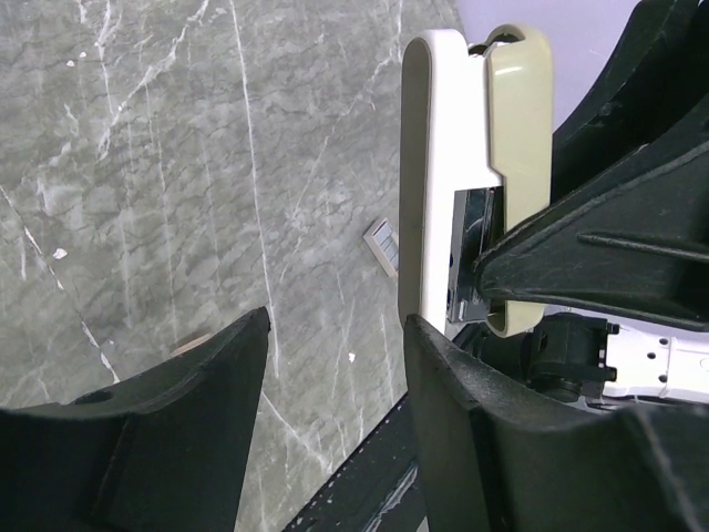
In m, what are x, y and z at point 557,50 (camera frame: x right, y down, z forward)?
(0.284, -0.303, 0.596)

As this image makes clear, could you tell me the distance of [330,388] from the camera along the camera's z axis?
15.04 inches

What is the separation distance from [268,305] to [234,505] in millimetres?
243

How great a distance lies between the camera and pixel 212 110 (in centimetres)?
33.4

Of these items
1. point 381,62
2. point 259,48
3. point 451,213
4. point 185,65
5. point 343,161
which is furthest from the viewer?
point 381,62

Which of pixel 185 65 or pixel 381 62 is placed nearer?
pixel 185 65

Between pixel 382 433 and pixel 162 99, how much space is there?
0.343 metres

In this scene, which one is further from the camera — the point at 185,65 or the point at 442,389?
the point at 185,65

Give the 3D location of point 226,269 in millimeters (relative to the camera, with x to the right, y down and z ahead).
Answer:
(-96, 1, 328)

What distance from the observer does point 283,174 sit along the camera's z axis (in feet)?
1.223

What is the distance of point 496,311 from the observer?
0.156 metres

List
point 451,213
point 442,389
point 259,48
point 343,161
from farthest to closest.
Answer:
point 343,161
point 259,48
point 451,213
point 442,389

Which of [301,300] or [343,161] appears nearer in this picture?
[301,300]

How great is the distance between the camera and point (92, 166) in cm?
27.3

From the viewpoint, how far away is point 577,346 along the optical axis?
425mm

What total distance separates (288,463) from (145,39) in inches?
13.20

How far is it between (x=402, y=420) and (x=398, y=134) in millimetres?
307

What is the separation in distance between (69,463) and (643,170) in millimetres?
151

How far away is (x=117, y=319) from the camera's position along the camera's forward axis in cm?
27.3

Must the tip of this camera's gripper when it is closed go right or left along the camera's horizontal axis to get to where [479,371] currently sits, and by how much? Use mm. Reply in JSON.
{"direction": "right", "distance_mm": 33}

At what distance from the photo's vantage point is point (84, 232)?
0.874 feet

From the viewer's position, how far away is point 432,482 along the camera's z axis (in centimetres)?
9.7

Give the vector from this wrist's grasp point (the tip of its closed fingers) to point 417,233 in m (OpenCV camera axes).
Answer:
(0.026, -0.029, -0.014)

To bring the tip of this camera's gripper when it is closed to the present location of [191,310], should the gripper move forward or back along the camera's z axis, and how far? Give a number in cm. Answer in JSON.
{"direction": "forward", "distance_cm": 15.7}

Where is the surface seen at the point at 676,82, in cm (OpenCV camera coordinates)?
(11.8, -6.8, 15.6)

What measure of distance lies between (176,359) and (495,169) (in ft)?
0.333

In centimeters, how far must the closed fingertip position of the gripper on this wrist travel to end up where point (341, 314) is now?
25.2
